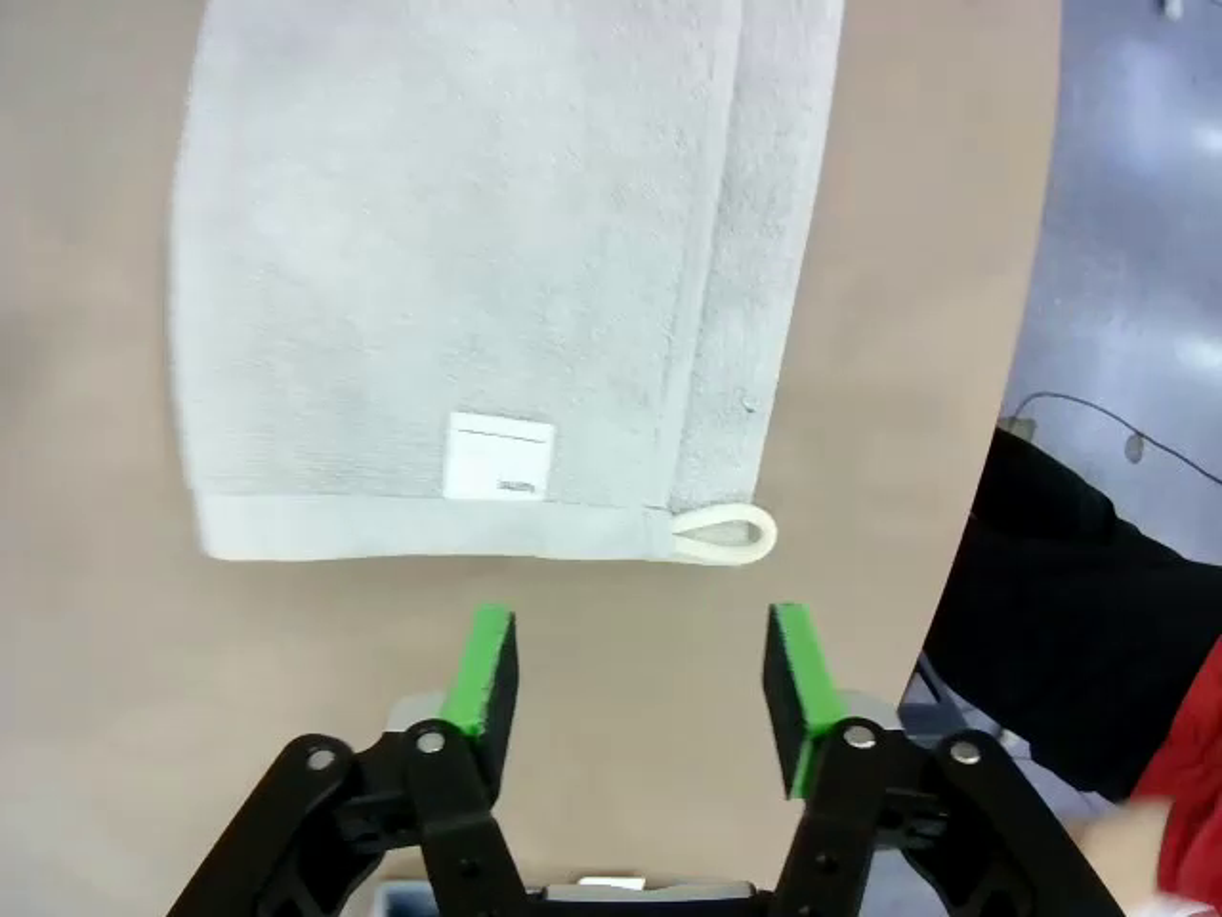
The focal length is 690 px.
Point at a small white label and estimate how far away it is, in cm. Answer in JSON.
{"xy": [499, 457], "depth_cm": 21.7}
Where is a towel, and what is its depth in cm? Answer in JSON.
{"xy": [489, 239], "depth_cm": 19.5}
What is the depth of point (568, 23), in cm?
17.6
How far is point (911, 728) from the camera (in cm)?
91.9
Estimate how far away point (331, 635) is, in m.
0.23
